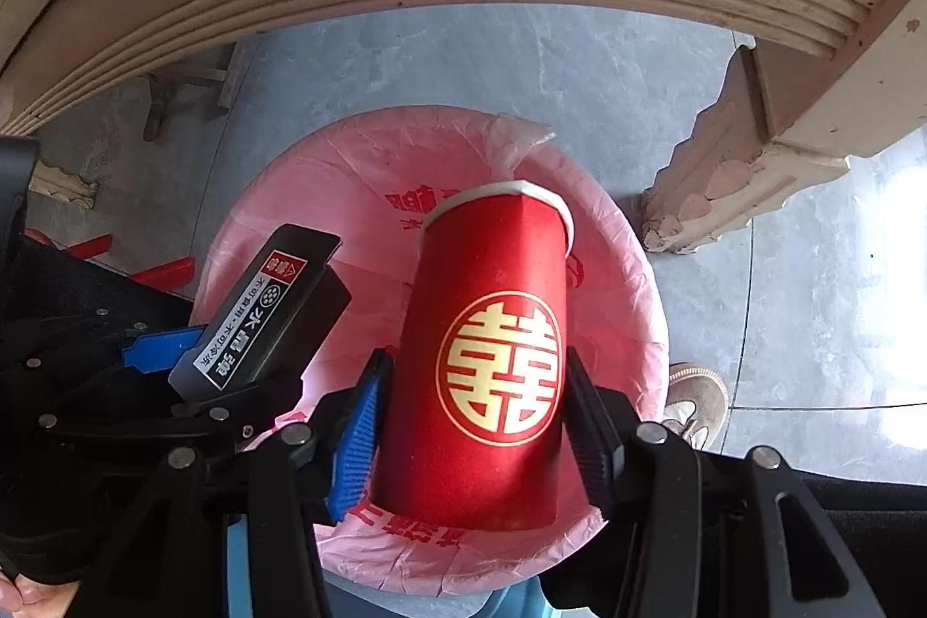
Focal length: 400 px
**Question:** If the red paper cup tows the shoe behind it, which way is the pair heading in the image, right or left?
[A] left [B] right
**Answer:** A

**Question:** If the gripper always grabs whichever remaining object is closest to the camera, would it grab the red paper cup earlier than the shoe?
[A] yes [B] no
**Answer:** A

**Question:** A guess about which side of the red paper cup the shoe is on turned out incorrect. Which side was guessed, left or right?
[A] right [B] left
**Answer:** B

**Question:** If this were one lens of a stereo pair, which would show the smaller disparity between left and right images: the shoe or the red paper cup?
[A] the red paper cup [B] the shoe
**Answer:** B

